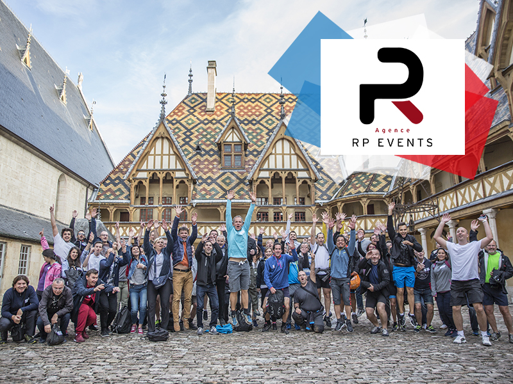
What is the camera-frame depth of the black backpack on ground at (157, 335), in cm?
652.7
